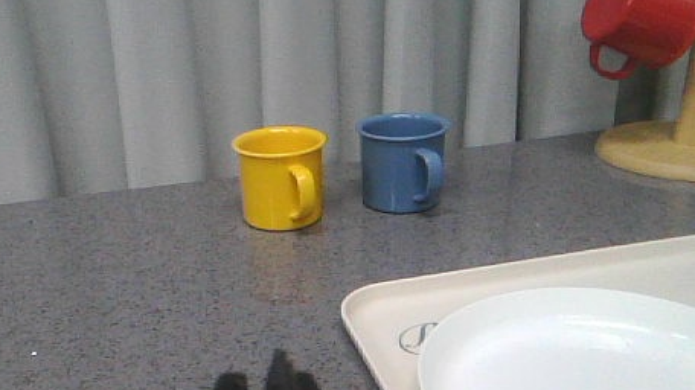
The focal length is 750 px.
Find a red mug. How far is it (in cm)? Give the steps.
Pixel: (645, 14)
Endpoints: (585, 9), (693, 42)
Size in the image = √((693 - 585)² + (42 - 9)²) = 113 px
Actual size ≈ 9.2 cm
Depth = focal length · actual size / size in the image = 750 · 9.2 / 113 = 61.1 cm
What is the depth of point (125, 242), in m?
0.617
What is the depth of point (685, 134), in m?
0.701
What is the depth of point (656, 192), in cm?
64.0
